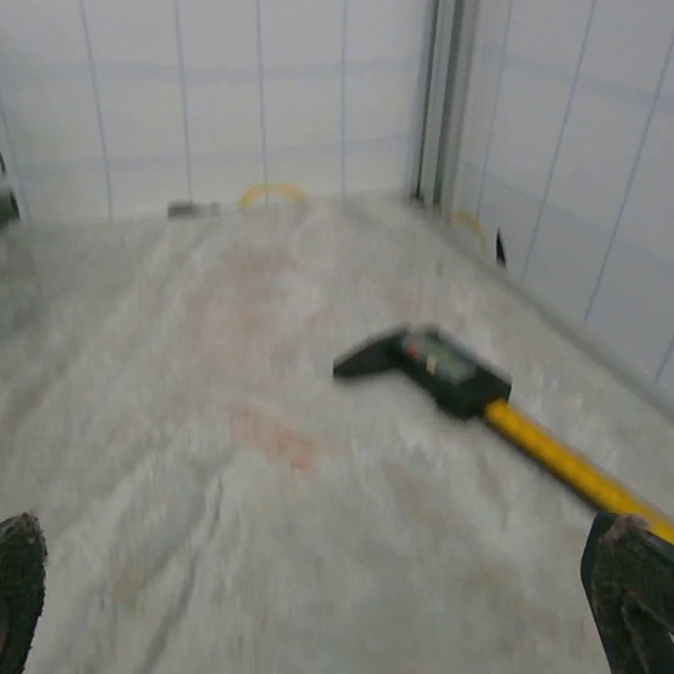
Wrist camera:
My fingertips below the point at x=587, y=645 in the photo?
No.

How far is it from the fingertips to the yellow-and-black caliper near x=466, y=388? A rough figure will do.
18 cm.

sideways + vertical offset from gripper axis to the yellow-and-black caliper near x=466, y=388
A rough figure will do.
Right 7 cm; down 6 cm.

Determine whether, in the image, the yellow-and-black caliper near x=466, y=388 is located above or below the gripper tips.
Above.

